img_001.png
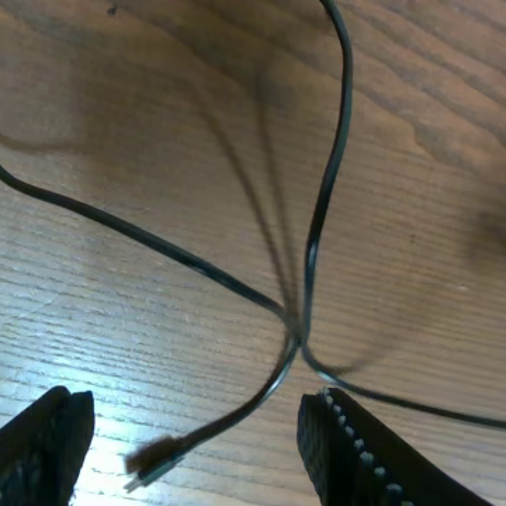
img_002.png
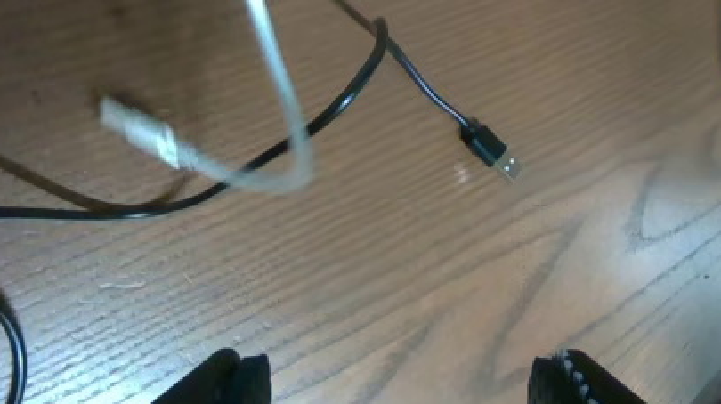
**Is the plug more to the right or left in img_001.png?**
left

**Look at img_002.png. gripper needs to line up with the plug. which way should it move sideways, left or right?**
right

